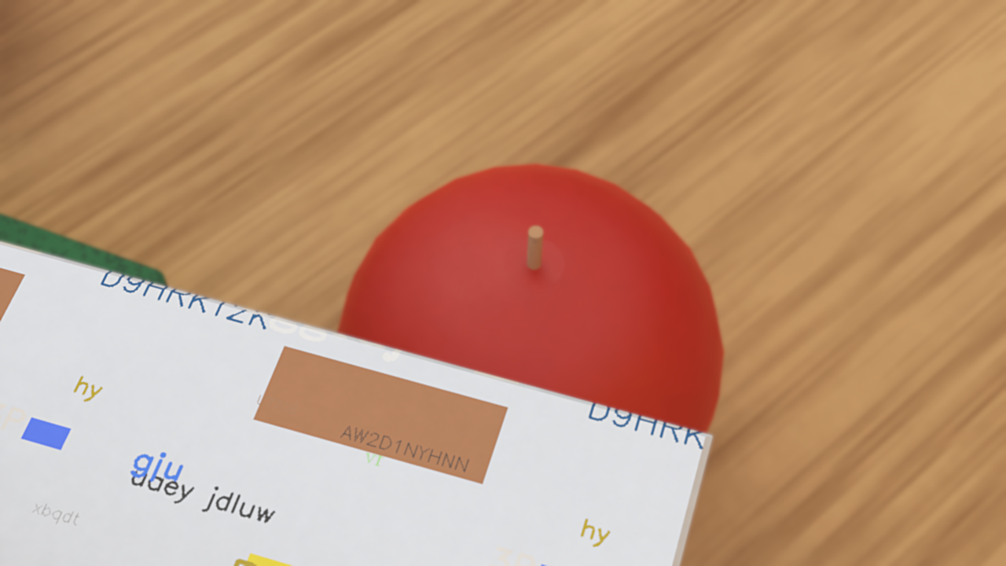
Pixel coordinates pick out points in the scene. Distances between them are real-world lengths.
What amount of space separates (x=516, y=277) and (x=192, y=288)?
0.345ft

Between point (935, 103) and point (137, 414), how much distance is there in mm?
259

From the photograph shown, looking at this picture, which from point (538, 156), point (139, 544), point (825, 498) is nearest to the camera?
point (139, 544)

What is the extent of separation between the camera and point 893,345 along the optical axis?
350mm

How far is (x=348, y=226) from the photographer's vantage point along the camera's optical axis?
0.365m

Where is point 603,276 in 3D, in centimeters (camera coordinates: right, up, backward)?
(1.8, 0.1, -28.1)

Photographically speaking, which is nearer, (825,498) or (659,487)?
(659,487)

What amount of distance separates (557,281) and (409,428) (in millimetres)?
105

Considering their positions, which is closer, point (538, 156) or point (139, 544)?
point (139, 544)

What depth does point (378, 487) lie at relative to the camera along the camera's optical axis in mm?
173

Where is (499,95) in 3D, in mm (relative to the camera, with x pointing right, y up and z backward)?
(-1, 45, -384)

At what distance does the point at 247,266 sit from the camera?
0.359 meters

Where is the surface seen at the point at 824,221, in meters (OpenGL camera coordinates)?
(0.074, 0.014, -0.367)

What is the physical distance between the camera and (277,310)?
1.159 feet

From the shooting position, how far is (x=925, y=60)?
39.1 centimetres

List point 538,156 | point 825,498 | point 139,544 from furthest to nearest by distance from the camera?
point 538,156
point 825,498
point 139,544

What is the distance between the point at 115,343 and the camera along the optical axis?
0.182m

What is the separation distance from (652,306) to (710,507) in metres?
0.066

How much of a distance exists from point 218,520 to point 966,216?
0.797 ft

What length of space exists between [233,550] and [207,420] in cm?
1.6

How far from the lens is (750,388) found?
0.345m

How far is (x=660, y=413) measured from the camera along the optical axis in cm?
28.2
